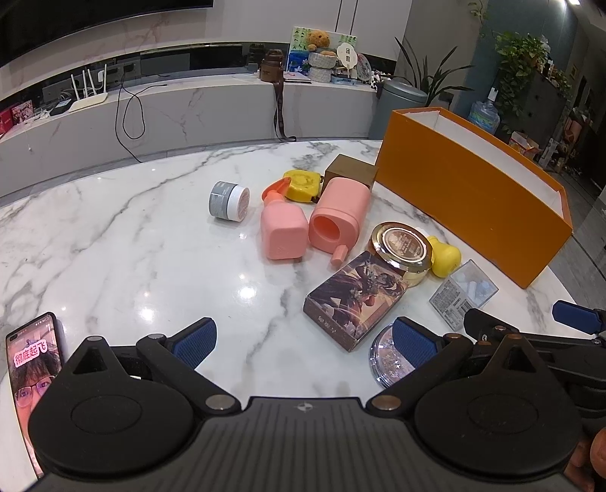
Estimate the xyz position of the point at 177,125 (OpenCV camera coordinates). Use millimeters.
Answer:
(-572, -563, 1089)

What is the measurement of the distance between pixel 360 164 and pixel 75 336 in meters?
0.372

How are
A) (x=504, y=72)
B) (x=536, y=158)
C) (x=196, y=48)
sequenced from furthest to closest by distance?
(x=536, y=158) → (x=504, y=72) → (x=196, y=48)

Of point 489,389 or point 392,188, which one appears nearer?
point 489,389

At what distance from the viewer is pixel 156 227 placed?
28.2cm

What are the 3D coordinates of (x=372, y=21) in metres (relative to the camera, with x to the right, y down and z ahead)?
(0.388, -1.340, 1.204)

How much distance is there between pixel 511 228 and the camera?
0.285 meters

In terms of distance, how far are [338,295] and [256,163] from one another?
0.259 m

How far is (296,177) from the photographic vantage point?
13.70 inches

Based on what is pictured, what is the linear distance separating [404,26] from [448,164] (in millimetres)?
1664

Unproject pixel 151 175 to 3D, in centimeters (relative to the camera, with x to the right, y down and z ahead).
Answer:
(-21.9, -10.8, 34.9)

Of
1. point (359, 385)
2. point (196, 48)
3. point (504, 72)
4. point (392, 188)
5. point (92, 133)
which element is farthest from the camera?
point (504, 72)

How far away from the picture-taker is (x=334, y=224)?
266mm

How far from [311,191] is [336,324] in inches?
7.05

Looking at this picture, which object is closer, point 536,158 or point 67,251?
point 67,251

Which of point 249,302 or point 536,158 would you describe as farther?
point 536,158

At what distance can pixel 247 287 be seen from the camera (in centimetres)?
24.9

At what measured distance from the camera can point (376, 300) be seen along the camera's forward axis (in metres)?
0.231

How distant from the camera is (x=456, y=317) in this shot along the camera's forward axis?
23.8cm

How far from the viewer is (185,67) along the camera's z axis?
1126 millimetres

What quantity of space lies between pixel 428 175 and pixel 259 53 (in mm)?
1347

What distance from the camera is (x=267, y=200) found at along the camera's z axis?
12.00 inches

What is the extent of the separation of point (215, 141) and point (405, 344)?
4.355ft
